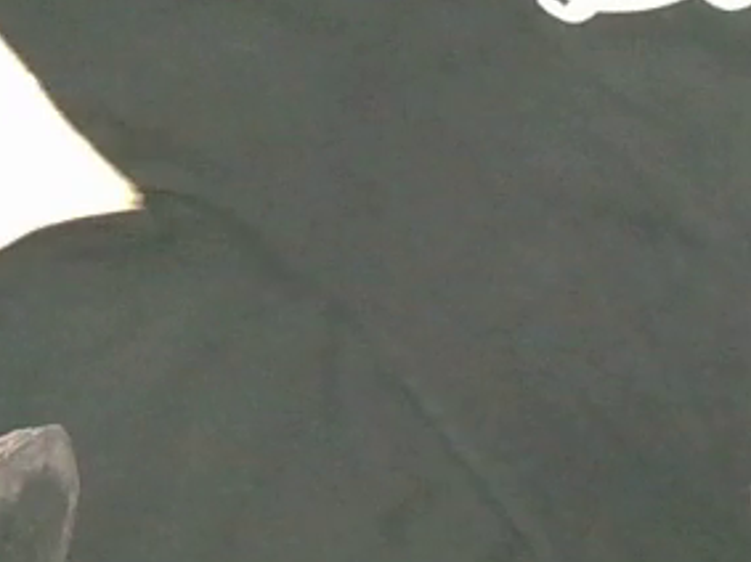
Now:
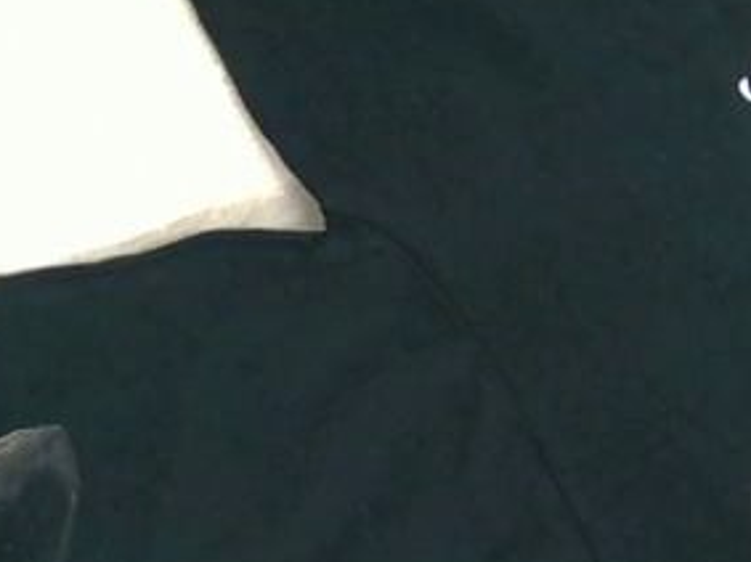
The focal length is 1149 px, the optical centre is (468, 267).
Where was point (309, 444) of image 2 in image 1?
[174, 424]
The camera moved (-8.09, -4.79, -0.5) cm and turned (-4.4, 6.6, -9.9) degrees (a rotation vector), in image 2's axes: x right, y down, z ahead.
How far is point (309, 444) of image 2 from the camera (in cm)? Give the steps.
In image 1: (174, 424)
Lens distortion: small
With the camera's turn undone = (174, 424) rotated by (4.4, -6.6, 9.9) degrees = (15, 273)
Disparity in x = 15 - 309 = -294 px
Pixels from centre = 15 - 468 = -453 px
Depth = (focal length * move right - pixels from centre * move ahead) / disparity = (1149 * (-8.09) - (-453) * (-0.5)) / (-294) = (-9295.41 - 226.5) / (-294) = -9521.91 / (-294) = 32.4 cm
